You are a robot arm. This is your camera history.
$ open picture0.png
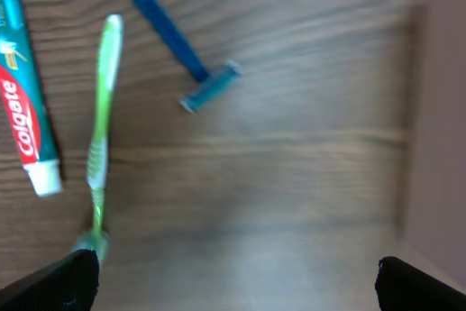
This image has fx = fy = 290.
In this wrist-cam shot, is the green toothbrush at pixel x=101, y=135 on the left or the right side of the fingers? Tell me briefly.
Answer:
Left, I think.
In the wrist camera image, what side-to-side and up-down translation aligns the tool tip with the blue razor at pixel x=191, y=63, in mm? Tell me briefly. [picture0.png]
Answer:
Go 30 millimeters to the left and 45 millimeters up.
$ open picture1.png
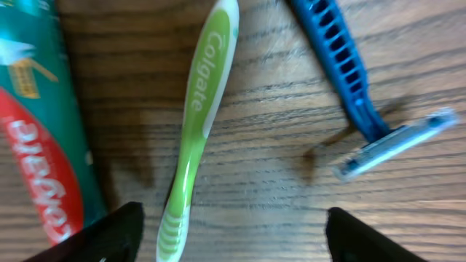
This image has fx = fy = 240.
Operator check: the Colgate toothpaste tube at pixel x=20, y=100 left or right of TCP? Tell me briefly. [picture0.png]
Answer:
Should be left.
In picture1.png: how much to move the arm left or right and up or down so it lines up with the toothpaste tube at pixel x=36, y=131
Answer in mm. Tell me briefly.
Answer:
65 millimeters to the left and 38 millimeters up.
